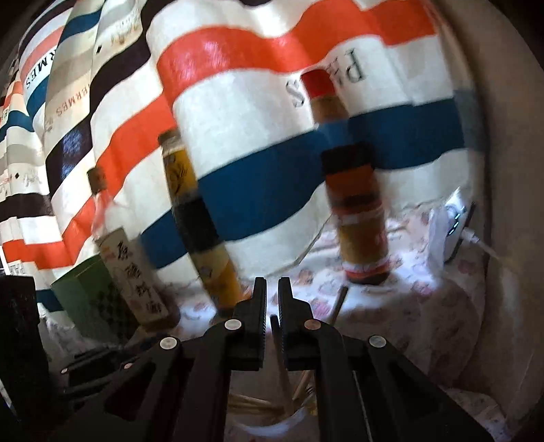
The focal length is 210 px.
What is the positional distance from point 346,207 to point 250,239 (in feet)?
0.35

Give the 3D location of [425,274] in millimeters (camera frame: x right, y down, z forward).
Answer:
(184, 62, 196)

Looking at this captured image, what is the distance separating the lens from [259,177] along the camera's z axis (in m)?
0.17

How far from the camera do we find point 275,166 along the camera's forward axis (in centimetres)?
17.4

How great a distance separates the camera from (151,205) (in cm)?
24.9

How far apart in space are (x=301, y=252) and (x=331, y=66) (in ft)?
0.66

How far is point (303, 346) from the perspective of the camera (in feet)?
0.23

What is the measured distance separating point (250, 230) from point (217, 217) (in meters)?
0.03

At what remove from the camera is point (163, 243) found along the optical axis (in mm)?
267

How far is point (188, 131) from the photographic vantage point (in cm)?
16.5

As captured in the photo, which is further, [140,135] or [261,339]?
[140,135]

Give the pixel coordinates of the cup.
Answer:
(272, 426)

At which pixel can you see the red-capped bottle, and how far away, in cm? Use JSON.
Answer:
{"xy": [361, 210], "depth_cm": 20.6}

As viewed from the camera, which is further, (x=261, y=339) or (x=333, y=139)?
(x=333, y=139)

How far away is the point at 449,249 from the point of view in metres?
0.19

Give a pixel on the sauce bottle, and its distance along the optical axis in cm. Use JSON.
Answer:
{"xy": [200, 221], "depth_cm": 22.3}

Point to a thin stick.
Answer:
(280, 357)

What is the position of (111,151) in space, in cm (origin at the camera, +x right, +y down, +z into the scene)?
(-22.5, -10.1, 22.1)

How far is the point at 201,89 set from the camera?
144 mm

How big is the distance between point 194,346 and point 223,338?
0.01 m

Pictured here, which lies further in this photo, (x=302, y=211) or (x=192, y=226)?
(x=192, y=226)
